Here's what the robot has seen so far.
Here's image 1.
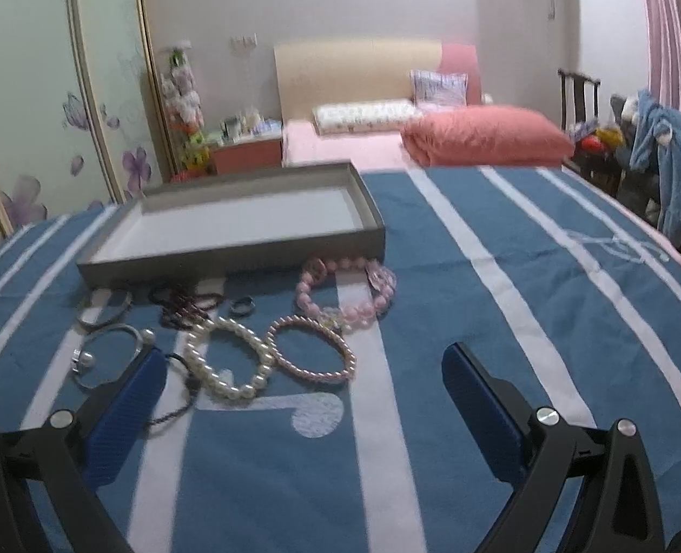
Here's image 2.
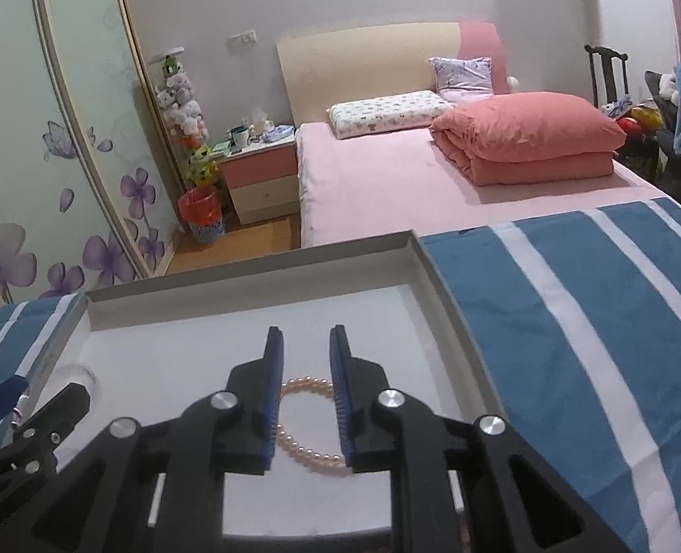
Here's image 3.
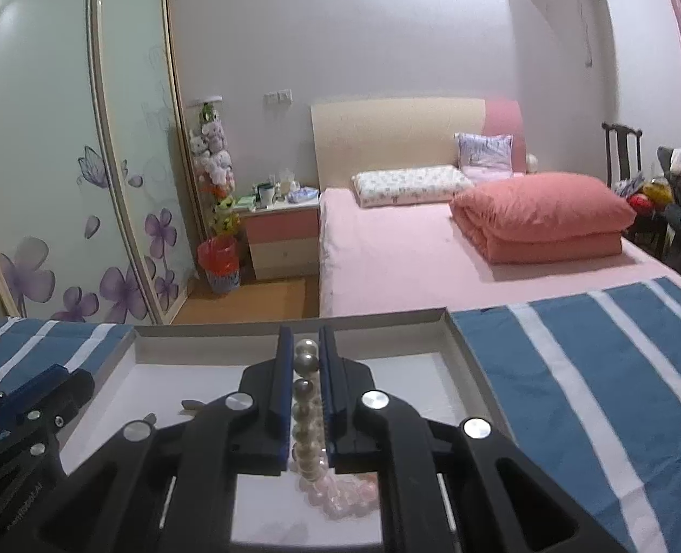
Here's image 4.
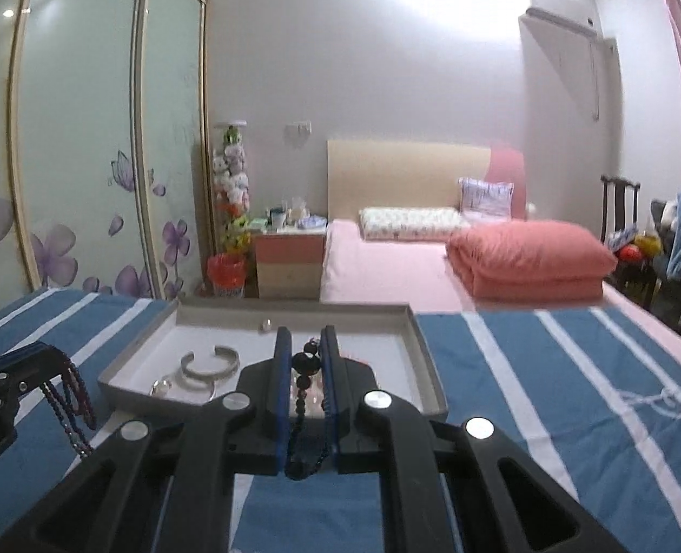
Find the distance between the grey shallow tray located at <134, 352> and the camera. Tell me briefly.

About 32 centimetres.

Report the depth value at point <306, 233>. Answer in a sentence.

The camera is 200 centimetres from point <306, 233>.

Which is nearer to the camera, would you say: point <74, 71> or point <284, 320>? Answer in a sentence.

The nearer one is point <284, 320>.

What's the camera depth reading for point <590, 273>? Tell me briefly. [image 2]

Roughly 23 centimetres.

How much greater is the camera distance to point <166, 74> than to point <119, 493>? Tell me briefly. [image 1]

153 centimetres behind.

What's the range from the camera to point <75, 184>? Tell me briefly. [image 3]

Around 97 centimetres.

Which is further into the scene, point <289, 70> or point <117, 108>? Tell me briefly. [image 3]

Farther: point <289, 70>

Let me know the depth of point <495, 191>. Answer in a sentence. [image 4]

I'd estimate 207 centimetres.

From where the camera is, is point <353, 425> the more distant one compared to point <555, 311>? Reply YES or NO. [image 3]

NO

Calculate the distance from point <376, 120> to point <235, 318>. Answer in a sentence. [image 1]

It's about 177 centimetres.

